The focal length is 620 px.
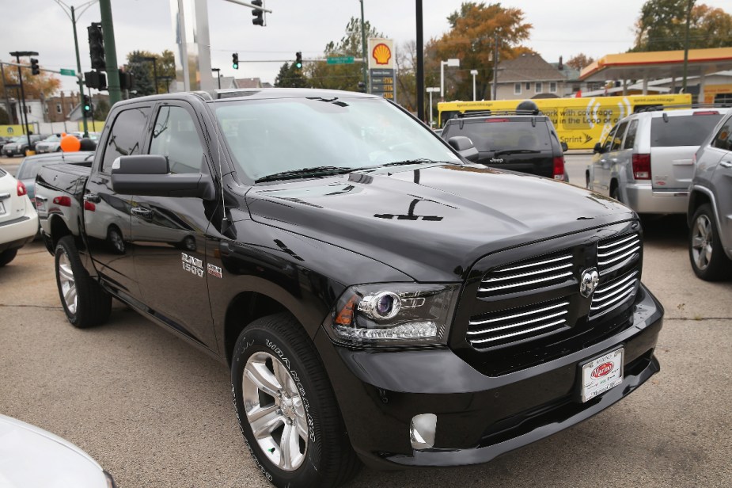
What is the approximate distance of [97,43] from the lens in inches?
583

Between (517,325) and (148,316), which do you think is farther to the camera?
(148,316)

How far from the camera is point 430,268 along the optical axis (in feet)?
7.61

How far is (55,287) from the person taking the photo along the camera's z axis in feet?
23.9

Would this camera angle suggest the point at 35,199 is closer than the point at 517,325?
No

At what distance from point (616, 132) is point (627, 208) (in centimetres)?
715

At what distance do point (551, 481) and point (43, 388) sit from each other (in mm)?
3369

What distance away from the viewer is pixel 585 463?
3.06 m

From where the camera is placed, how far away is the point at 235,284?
2.97 meters

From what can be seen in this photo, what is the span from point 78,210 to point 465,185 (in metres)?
3.42

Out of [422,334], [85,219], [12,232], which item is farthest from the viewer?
[12,232]

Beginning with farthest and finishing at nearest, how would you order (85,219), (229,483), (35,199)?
(35,199) → (85,219) → (229,483)

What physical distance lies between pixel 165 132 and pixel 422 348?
253 cm

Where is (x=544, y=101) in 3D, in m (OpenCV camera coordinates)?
(8.40, -6.70, 29.34)

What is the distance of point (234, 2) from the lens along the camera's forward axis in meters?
21.0

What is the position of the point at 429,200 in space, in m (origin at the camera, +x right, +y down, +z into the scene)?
(0.29, -0.20, 2.84)

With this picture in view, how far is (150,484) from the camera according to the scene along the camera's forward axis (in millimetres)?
3047

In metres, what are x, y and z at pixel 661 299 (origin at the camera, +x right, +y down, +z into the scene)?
(2.71, 0.51, 5.70)

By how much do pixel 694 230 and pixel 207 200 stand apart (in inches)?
208

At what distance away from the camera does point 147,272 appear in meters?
3.92

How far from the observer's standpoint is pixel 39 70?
112 ft

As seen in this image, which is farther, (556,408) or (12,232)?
(12,232)

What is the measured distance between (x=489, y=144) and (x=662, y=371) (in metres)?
5.69
